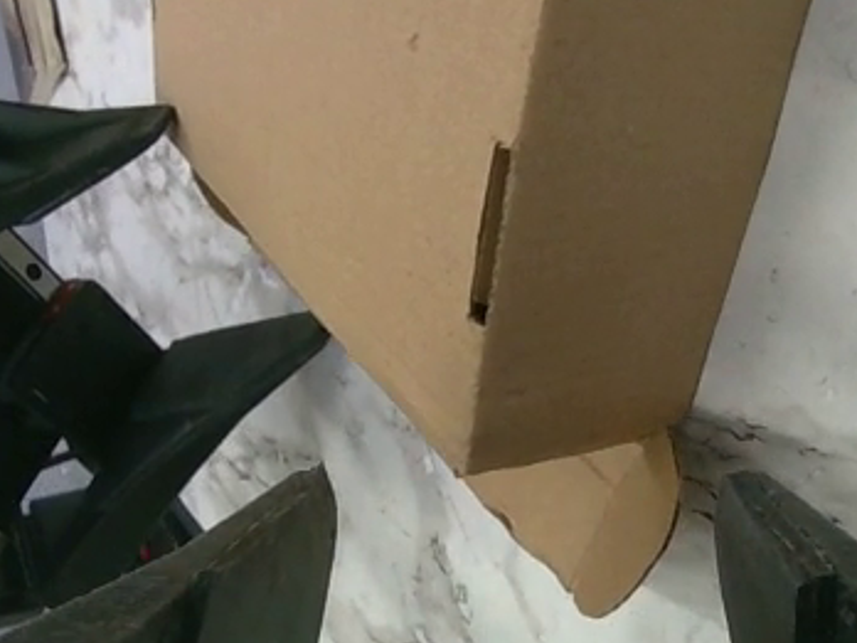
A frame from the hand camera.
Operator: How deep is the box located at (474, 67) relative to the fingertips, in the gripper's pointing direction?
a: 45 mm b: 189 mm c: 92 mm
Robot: a
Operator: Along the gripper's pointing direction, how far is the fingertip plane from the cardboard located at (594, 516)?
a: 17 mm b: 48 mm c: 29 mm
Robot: c
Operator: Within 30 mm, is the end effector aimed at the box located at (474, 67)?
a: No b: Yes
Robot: a
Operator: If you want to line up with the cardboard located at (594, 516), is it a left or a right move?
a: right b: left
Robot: a
